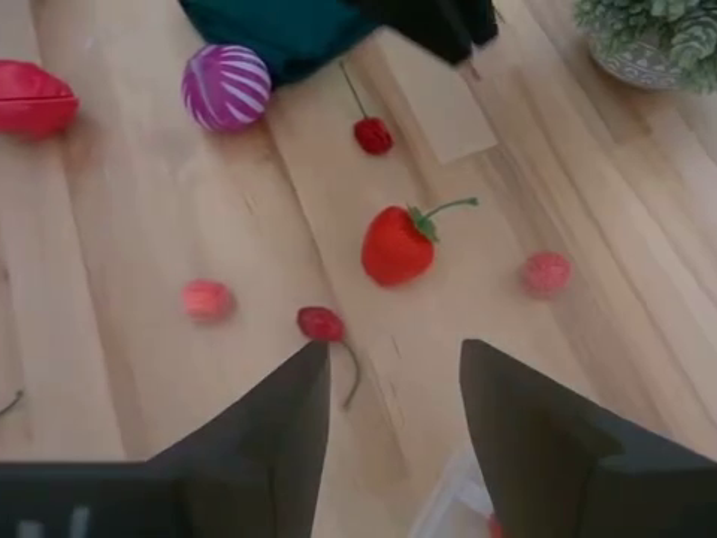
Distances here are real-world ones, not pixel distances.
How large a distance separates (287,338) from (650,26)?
269 millimetres

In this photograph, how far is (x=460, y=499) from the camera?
250mm

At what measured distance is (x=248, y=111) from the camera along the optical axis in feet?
1.013

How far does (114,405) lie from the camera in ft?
0.893

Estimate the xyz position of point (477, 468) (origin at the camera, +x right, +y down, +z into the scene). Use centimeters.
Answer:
(6.3, 10.5, 25.5)

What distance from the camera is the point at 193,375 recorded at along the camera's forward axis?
0.907ft

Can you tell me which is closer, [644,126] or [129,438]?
[129,438]

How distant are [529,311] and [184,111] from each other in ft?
0.865

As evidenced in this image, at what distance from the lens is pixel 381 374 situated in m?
0.273

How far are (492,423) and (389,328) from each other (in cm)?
19.5

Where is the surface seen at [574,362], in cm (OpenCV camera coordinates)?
(12.1, 5.2, 27.2)

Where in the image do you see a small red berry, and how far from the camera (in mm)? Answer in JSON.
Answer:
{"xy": [323, 325], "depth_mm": 262}

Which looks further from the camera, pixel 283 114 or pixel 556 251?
pixel 283 114

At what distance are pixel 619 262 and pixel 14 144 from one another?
40.6 centimetres

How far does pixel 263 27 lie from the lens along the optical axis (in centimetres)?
33.5

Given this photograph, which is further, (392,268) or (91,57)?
(91,57)

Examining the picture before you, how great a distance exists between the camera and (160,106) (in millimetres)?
339

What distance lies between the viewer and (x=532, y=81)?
33.5cm
